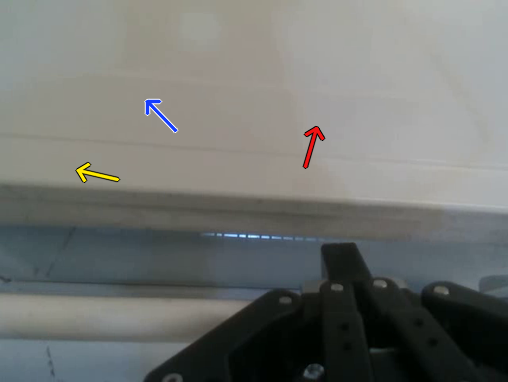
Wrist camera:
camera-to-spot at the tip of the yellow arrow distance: 167 mm
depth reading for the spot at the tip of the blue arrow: 182 mm
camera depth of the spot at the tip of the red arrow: 187 mm
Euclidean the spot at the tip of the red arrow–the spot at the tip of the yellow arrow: 89 mm
